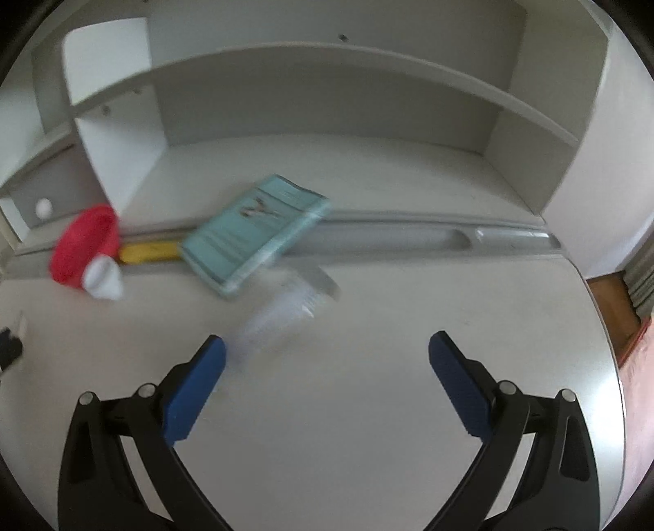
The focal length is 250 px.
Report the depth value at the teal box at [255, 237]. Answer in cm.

About 15.9 cm.

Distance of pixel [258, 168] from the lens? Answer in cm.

Estimated at 23.0 cm.

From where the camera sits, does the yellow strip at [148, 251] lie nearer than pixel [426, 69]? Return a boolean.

false

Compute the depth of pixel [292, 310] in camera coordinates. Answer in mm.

Around 145 mm.

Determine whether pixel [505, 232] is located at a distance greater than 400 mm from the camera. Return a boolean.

false

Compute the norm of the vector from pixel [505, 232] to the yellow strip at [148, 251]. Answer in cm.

Roughly 32.6 cm in a straight line.

